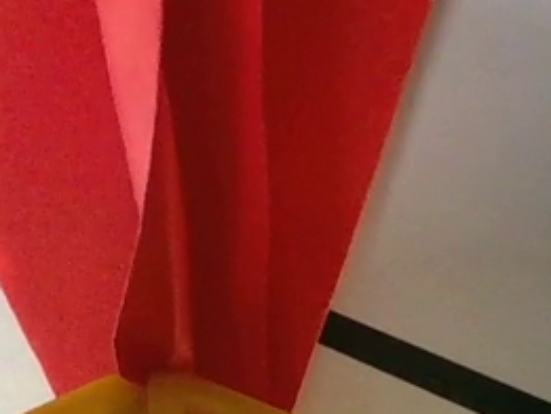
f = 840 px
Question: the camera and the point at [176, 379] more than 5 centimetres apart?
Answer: Yes

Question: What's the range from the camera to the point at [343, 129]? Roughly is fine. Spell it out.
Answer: Nine centimetres

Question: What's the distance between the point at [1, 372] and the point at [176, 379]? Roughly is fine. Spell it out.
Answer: Three centimetres

